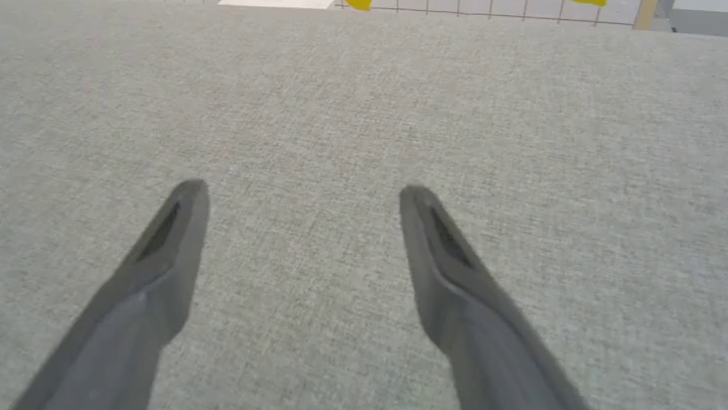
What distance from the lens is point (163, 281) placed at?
80 mm

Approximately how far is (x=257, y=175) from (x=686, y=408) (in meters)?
0.147

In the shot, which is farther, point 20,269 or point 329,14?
point 329,14

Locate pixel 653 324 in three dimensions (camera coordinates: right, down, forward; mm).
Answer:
(77, 32, 151)

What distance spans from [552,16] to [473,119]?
0.627 metres

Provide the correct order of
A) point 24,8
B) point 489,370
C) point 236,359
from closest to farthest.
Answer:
point 489,370 → point 236,359 → point 24,8

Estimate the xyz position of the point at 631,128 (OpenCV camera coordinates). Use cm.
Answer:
(10.6, -3.1, 21.4)

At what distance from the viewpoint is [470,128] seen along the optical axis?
0.707 feet

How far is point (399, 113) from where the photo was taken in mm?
225

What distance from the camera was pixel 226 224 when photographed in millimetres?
179

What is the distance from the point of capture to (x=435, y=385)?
0.140m

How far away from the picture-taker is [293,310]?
155 mm

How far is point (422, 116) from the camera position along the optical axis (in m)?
0.223

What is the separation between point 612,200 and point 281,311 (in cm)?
11.7

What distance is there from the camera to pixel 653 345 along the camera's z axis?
147mm

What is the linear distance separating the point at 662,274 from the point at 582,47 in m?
0.153

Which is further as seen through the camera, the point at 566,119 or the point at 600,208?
the point at 566,119

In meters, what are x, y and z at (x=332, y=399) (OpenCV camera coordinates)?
(-0.009, 0.051, 0.137)

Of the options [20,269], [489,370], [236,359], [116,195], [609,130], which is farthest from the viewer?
[609,130]

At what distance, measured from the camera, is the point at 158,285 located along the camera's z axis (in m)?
0.079

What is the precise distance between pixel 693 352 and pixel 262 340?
114 mm

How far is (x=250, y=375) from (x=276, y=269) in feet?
0.117

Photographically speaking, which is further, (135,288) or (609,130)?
(609,130)
